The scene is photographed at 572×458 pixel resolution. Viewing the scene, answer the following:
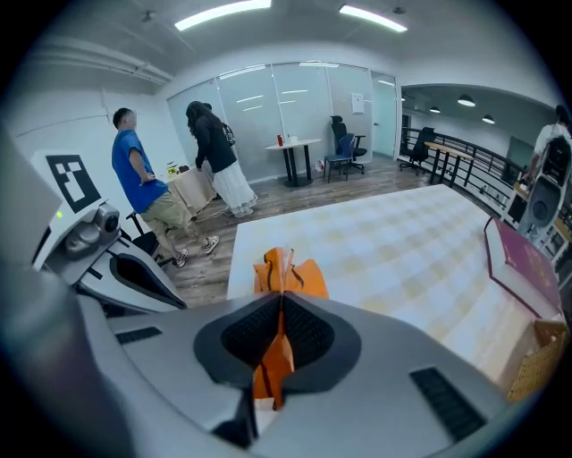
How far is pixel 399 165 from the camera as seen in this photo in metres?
2.811

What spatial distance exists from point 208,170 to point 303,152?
2019 mm

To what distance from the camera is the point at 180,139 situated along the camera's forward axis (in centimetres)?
214.2

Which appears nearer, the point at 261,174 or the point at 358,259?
the point at 358,259

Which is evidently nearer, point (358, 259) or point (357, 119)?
point (358, 259)

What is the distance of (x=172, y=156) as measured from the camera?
6.816 ft

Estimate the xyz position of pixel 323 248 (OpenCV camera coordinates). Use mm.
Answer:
(70, 38, 237)

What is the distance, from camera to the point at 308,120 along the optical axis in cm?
238.1

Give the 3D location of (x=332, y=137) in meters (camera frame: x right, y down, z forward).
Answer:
(1.095, -2.030, 2.623)

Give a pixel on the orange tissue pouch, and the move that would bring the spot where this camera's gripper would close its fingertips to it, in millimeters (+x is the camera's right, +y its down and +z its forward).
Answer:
(287,274), offset (10, -8, 21)

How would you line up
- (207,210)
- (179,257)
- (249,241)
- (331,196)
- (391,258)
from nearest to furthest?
(391,258) → (249,241) → (179,257) → (331,196) → (207,210)

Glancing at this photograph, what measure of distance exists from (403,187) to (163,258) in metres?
3.936

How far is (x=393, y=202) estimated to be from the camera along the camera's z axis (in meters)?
0.312

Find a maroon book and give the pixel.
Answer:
[522, 259]

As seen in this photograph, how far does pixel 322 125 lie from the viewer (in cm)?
246.5

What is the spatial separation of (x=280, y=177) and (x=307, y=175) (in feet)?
2.290

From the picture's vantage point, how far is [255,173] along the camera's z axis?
289.1 centimetres

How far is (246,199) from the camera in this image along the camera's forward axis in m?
1.745

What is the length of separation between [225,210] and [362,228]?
2243 mm
